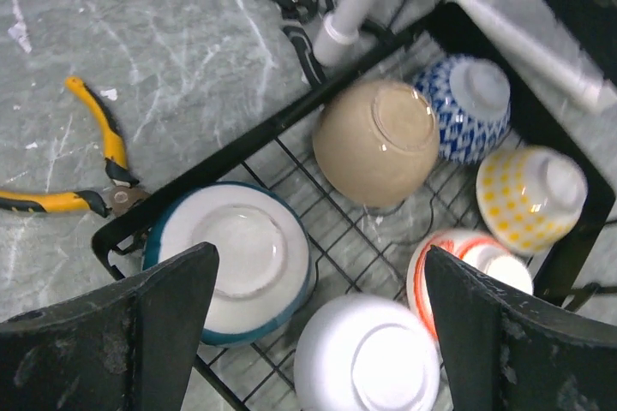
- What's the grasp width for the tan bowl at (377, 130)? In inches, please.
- around 4.1 inches
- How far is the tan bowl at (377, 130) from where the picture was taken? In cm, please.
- around 28.5 centimeters
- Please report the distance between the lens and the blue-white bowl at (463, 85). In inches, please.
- around 13.8 inches
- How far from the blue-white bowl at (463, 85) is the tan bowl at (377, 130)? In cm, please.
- around 12.4 centimeters
